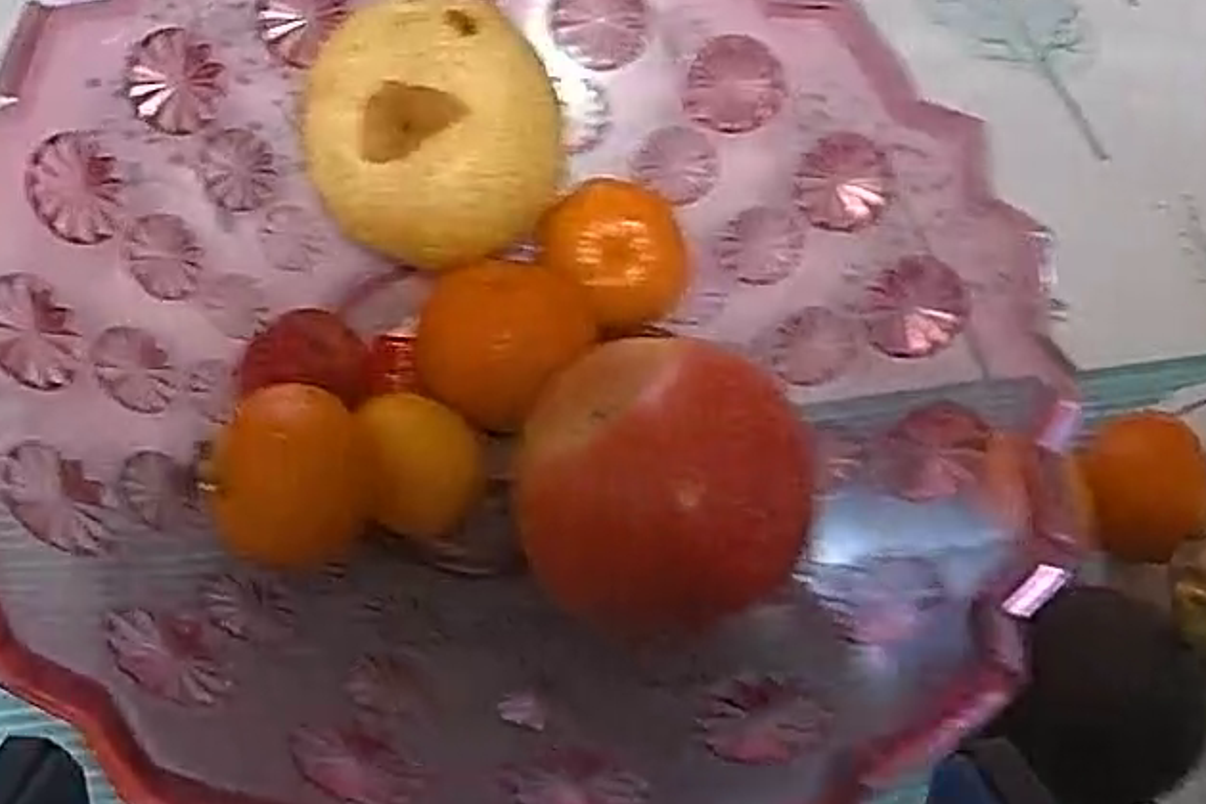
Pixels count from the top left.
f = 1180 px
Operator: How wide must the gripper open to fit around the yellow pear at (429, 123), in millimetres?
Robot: It measures about 63 millimetres.
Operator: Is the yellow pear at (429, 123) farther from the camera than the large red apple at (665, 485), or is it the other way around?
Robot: the yellow pear
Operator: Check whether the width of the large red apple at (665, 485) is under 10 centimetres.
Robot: Yes
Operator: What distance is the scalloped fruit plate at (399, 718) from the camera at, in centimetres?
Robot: I'd say 24.0 centimetres.
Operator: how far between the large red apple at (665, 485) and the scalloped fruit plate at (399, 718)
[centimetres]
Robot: approx 7.3 centimetres
